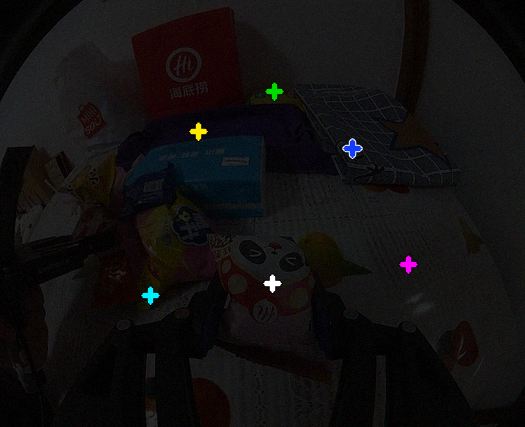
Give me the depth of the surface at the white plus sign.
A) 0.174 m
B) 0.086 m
B)
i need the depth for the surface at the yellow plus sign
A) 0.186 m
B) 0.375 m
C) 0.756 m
B)
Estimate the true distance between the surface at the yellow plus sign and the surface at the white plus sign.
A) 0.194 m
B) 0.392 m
B)
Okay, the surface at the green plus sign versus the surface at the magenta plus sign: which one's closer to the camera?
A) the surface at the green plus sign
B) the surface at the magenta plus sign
B)
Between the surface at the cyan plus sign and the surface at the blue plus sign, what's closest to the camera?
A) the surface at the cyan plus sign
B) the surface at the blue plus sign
A)
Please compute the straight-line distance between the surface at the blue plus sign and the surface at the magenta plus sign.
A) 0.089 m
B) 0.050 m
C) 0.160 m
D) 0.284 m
C)
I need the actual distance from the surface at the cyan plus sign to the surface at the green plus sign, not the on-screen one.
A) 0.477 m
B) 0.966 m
A)
